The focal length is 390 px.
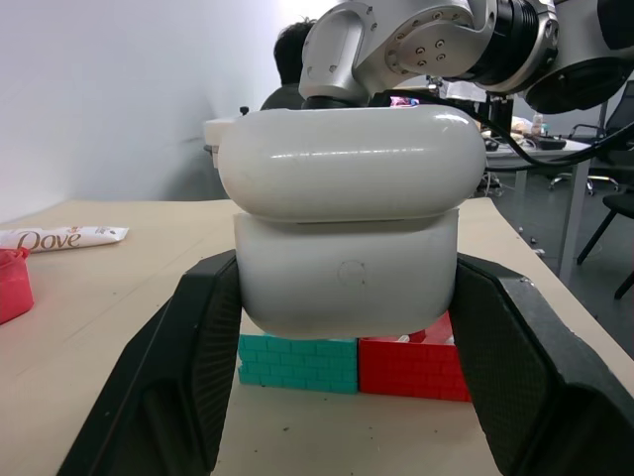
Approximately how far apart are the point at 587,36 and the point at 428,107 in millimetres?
257

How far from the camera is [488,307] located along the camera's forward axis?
74 mm

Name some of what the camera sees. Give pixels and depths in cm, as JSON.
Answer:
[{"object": "case", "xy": [346, 259], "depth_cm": 8.1}]

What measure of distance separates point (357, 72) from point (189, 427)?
24.0cm

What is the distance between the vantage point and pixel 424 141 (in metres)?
0.075

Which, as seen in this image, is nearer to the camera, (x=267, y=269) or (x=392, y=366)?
(x=267, y=269)

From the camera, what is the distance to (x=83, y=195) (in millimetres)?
804

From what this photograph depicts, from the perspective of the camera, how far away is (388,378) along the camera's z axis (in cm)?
22.6

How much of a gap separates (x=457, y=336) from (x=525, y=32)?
0.251 metres

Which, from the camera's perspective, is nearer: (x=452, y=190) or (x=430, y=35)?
(x=452, y=190)

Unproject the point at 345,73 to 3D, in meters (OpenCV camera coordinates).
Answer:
(0.020, -0.108, 0.251)

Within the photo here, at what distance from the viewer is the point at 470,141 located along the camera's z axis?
76 mm

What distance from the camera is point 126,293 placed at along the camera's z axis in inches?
15.79

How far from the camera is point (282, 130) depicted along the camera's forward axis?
0.253 feet

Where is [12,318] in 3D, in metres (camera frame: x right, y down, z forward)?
(-0.282, 0.075, 0.355)

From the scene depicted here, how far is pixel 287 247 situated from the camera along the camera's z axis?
0.270ft

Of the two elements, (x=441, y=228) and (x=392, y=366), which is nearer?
(x=441, y=228)

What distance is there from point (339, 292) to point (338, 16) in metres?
0.230
